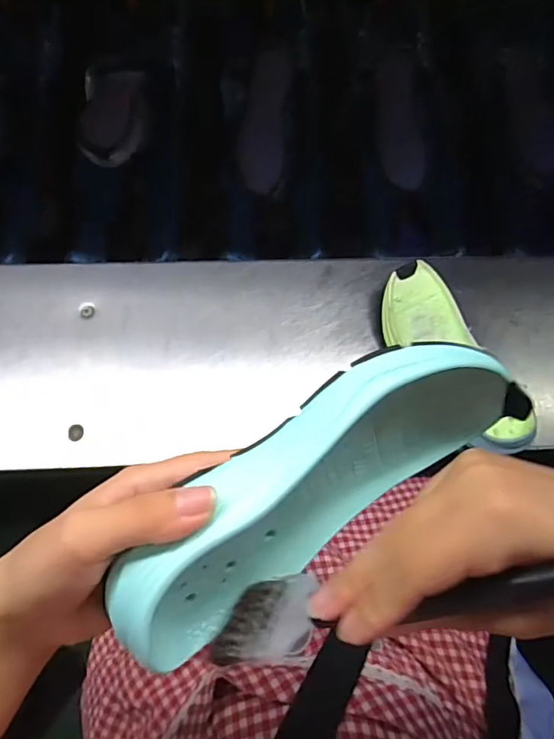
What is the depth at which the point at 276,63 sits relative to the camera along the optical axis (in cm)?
66.6

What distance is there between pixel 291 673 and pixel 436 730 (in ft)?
0.347

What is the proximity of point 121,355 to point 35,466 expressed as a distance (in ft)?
0.469

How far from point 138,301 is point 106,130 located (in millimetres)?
217

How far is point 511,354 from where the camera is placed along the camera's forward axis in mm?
584

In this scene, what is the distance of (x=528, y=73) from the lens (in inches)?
29.20

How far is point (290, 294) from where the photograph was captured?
0.588 meters

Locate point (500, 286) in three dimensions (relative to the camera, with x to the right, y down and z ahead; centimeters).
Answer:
(27.1, -10.0, 60.8)

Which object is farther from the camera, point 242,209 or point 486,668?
point 242,209

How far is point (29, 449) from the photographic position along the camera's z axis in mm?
516

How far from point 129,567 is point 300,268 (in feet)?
1.498

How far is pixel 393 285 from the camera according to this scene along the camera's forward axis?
1.818 ft

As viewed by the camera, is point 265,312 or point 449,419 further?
point 265,312

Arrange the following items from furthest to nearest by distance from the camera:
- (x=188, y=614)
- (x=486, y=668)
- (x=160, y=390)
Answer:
(x=160, y=390) > (x=486, y=668) > (x=188, y=614)

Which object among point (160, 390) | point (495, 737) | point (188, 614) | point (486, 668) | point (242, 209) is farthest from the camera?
point (242, 209)

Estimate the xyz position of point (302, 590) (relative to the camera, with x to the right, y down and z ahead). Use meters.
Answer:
(0.012, 0.101, 0.229)

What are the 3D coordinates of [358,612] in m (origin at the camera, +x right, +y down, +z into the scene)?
(0.031, 0.092, 0.190)

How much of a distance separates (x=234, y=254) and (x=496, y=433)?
0.378 metres

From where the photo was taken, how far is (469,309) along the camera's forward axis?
598mm

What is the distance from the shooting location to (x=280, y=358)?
564 millimetres

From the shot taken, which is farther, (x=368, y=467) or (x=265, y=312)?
(x=265, y=312)

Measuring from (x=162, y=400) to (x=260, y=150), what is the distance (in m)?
0.372

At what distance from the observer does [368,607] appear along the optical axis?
186mm
